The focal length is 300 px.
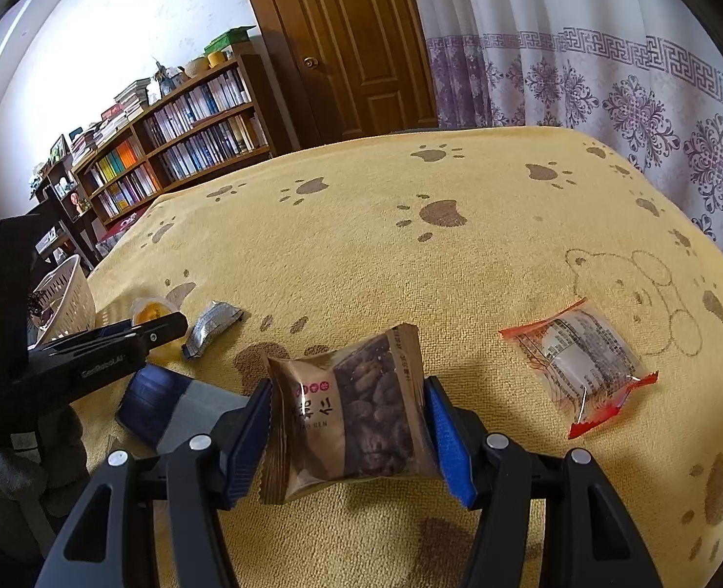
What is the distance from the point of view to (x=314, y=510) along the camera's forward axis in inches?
4.09

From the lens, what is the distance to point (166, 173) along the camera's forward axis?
1470 millimetres

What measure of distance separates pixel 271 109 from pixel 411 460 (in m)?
1.641

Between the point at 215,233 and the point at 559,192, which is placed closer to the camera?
the point at 559,192

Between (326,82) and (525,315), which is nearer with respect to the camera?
(525,315)

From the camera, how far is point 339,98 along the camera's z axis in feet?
4.395

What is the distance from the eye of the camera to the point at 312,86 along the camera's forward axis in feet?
4.233

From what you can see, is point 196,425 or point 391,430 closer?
point 391,430

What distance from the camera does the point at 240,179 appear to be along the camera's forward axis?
421 millimetres

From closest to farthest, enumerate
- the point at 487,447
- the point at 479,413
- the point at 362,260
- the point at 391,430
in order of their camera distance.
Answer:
the point at 487,447 < the point at 391,430 < the point at 479,413 < the point at 362,260

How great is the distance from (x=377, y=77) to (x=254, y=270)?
149.3cm

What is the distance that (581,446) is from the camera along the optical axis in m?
0.093

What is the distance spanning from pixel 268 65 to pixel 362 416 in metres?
1.719

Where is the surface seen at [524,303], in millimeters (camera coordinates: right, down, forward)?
(94, 4, 156)

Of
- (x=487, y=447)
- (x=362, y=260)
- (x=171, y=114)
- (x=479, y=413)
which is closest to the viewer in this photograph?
(x=487, y=447)

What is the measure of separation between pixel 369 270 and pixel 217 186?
36.4cm

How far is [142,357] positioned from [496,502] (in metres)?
0.167

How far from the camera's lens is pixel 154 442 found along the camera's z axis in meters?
0.123

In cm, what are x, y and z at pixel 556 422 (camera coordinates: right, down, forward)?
(8.9, 5.6, 10.5)

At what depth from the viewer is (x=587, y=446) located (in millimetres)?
92

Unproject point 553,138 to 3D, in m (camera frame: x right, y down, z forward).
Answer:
(0.267, -0.217, 0.312)

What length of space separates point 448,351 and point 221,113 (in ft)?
5.345

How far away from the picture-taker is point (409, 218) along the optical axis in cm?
24.0
